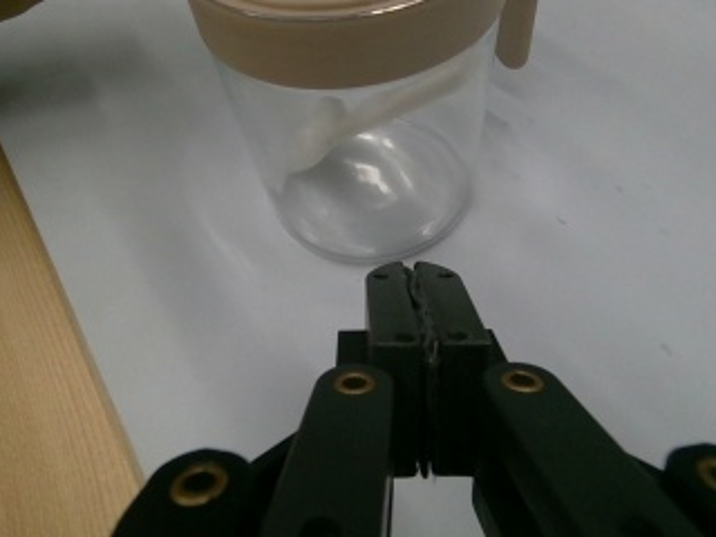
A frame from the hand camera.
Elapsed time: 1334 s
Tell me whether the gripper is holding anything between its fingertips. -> No, the fingertips are closed with nothing between them.
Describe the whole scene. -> A clear container with a beige lid stands on a white surface, with a pale spoon visible inside it. A black gripper with closed fingers points towards it from the bottom of the view. A strip of light wood runs along the left side.
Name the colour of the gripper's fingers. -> Black
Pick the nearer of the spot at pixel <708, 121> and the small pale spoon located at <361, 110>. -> The small pale spoon located at <361, 110>.
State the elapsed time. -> 1334 s
